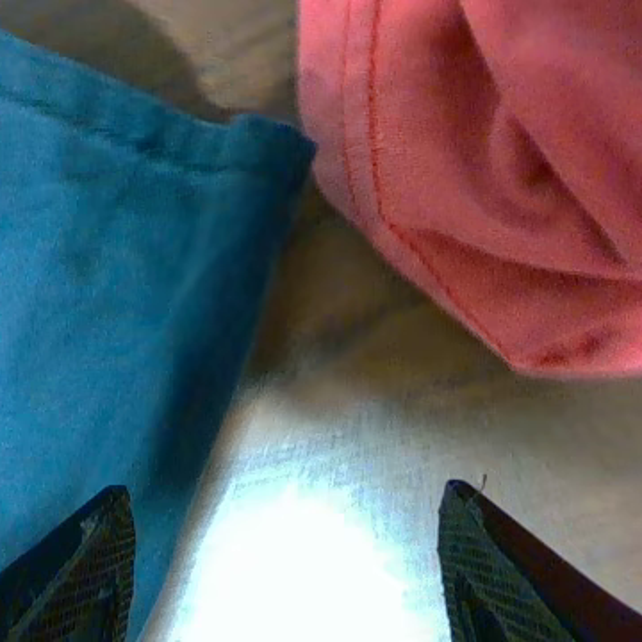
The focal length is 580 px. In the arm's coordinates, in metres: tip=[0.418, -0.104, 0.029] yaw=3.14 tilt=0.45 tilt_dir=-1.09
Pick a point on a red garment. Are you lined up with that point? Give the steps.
Red garment: at (573, 161)
Going straight down, the gripper lands at: (317, 466)
Gap right in the picture ~ 0.046 m
Gap up in the picture ~ 0.060 m
Picture right, in the arm's axes = (cos(yaw), sin(yaw)) = (cos(3.14), sin(3.14)) = (-1.000, 0.002)
Picture up, in the arm's axes = (-sin(yaw), cos(yaw)) = (-0.002, -1.000)
Move = gap right * picture right + gap up * picture up = 0.046 * (-1.000, 0.002) + 0.060 * (-0.002, -1.000) = (-0.046, -0.060) m
Goal = tip + move = (0.418, -0.104) + (-0.046, -0.060) = (0.372, -0.164) m
Distance to move = sqrt((-0.046)**2 + (-0.060)**2) = 0.076 m
Lined up (within 0.02 m)? 0.076 >= 0.02, so no
